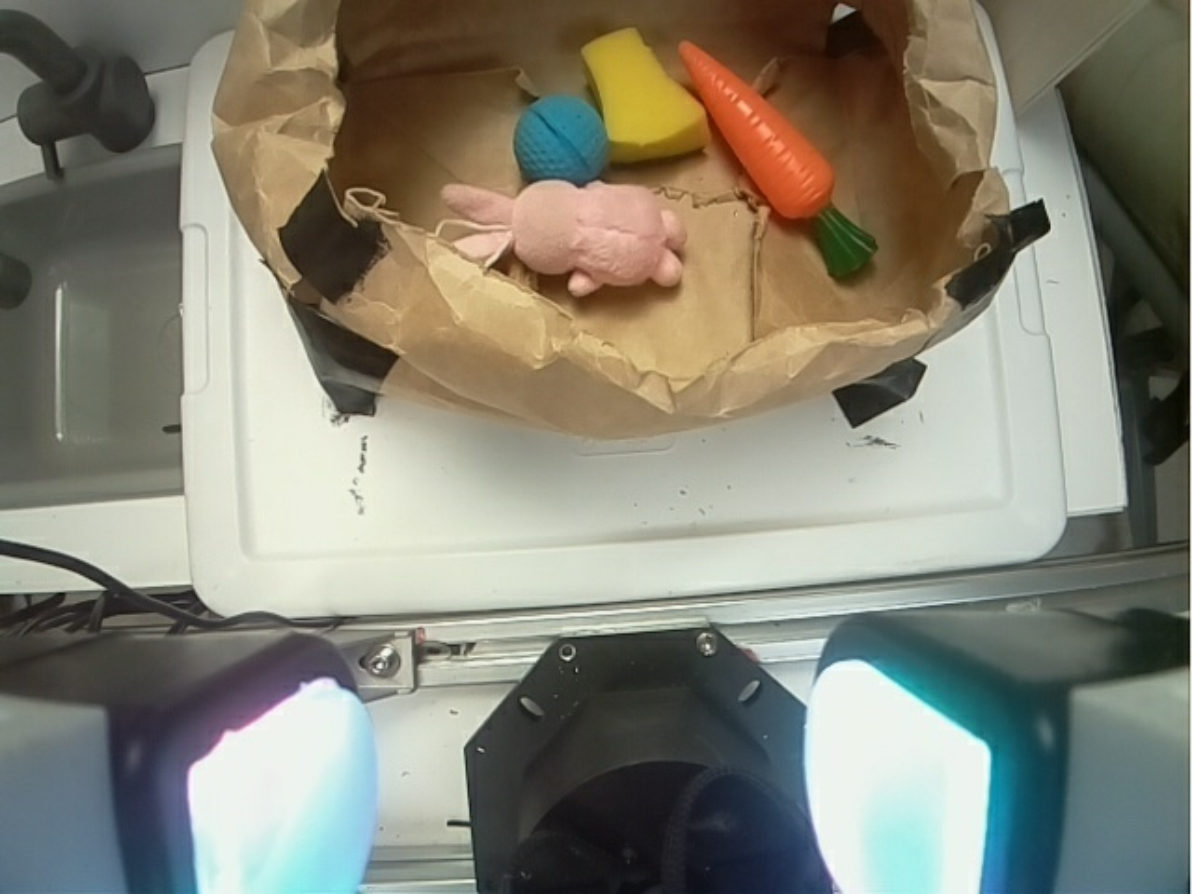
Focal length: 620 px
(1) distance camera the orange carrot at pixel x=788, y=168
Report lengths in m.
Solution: About 0.262 meters.
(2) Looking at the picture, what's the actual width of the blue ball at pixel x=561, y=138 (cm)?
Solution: About 4.0 centimeters.
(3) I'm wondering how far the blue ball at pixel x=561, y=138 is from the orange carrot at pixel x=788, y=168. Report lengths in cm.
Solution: About 10.0 centimeters.
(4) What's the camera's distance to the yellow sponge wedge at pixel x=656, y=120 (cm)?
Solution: About 26.6 centimeters.
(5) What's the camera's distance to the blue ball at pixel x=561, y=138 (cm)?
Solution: About 25.1 centimeters.
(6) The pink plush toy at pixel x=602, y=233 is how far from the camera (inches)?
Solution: About 9.9 inches.
